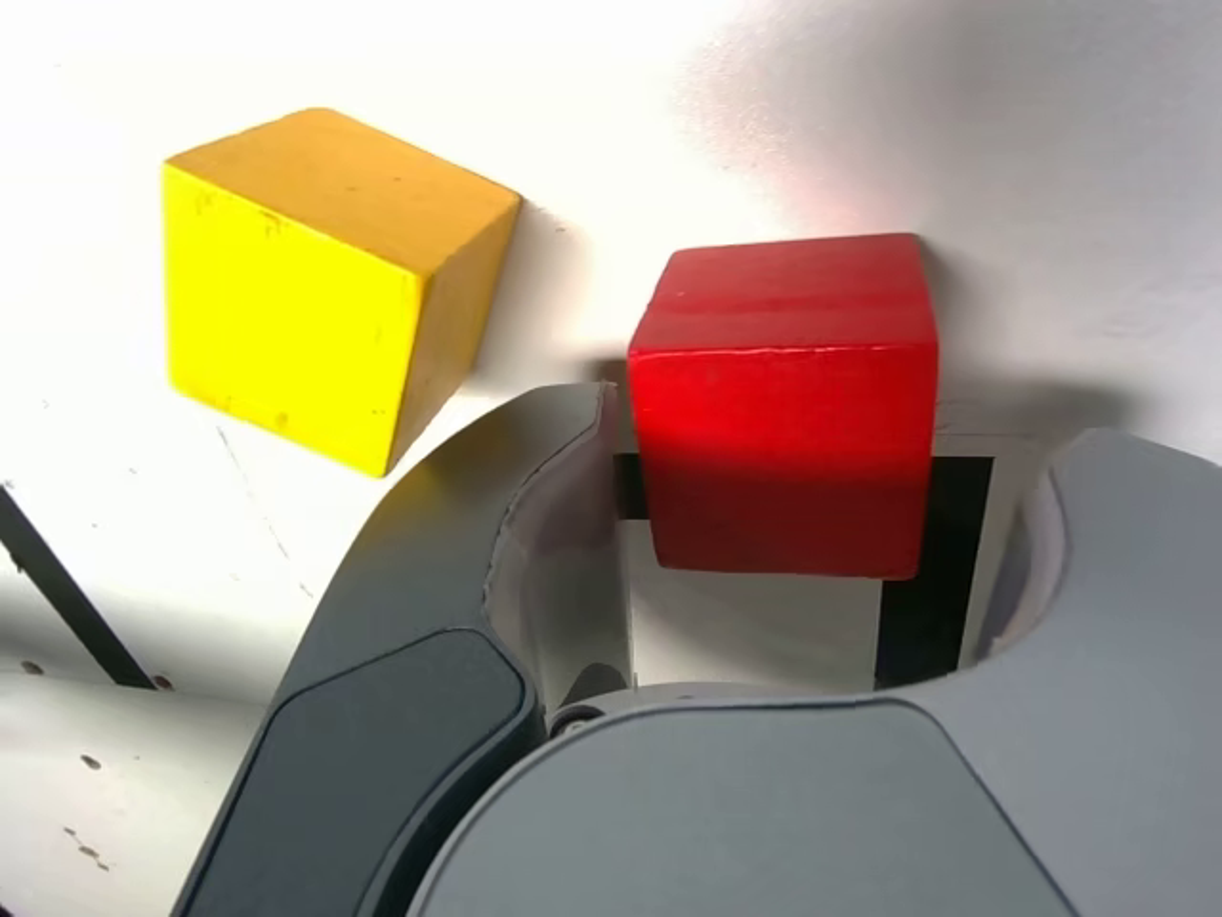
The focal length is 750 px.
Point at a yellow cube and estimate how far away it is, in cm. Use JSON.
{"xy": [325, 276], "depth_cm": 10.6}
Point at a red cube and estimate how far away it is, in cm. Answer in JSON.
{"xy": [783, 402], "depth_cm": 9.9}
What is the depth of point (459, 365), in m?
0.143
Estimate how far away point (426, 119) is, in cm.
12.9
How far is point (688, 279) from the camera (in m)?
0.118
